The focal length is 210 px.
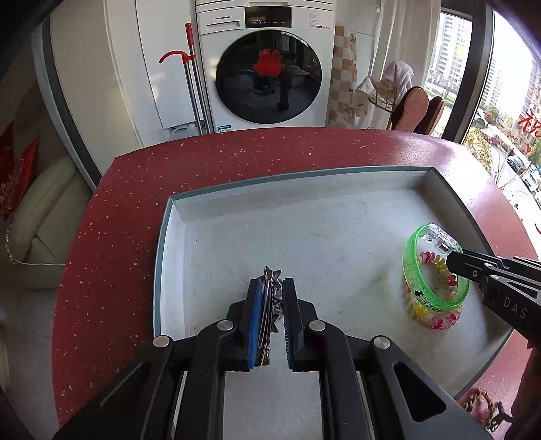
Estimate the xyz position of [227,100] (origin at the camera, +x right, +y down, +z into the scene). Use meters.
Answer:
(-0.217, -0.620, 0.833)

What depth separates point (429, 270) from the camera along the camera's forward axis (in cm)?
14.6

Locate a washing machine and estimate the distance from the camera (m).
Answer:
(264, 68), 0.714 m

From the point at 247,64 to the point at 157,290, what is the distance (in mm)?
961

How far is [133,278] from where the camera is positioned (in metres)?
0.15

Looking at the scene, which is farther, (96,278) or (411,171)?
(411,171)

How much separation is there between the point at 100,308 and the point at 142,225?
0.320 ft

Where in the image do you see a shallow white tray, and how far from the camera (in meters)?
[176,217], 0.164 meters

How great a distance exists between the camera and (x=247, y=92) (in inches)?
31.93

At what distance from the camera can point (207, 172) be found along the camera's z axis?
234 mm

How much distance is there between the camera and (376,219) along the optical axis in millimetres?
182

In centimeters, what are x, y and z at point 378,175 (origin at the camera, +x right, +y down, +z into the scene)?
(10.7, -5.7, 18.7)

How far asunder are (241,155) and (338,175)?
0.13 meters

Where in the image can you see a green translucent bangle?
(414, 281)

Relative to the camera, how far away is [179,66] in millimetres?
640

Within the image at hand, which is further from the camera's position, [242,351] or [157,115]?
[157,115]

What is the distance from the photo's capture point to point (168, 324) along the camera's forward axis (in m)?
0.11

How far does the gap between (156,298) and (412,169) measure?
26.7 cm

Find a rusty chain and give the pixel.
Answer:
[487,410]

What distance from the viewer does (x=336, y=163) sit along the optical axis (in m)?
0.24

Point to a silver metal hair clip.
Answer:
(271, 298)

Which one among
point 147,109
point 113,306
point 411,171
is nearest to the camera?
point 113,306
